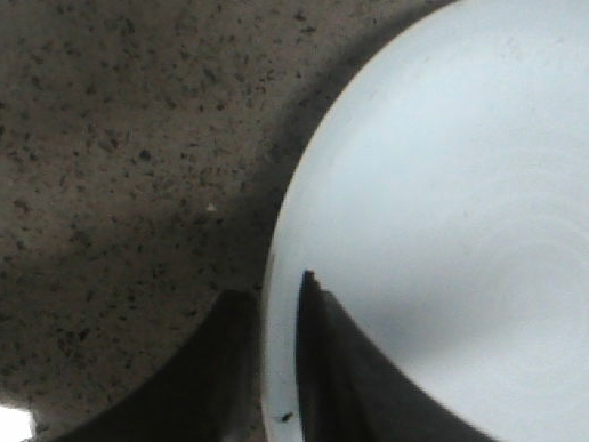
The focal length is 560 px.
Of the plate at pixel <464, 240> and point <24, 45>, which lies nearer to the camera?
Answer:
point <24, 45>
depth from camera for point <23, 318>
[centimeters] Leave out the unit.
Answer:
13.4
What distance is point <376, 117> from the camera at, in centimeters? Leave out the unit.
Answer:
14.7
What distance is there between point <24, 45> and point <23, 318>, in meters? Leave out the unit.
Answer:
0.066
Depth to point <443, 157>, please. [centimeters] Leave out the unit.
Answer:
16.0
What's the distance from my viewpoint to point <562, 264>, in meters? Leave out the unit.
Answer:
0.174
